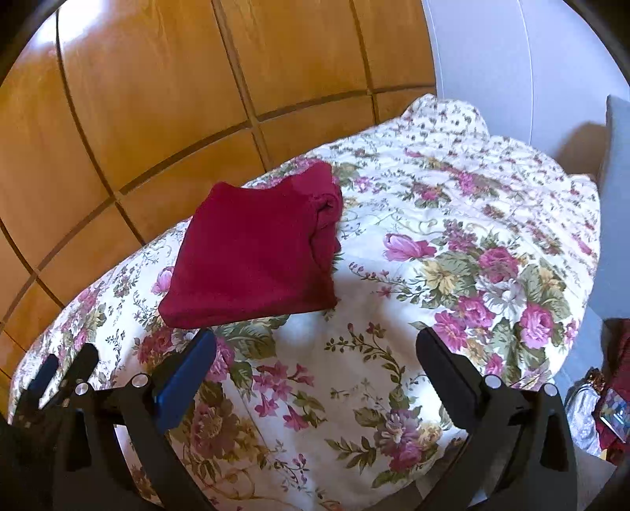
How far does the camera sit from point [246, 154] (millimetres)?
542mm from the camera.
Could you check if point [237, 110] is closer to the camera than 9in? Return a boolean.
False
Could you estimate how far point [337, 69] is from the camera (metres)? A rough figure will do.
0.51m or so.
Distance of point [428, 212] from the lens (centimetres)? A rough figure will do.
Somewhere near 33cm.
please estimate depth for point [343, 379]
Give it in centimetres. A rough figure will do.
The depth is 19cm.
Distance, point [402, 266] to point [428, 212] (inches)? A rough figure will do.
About 5in apart.
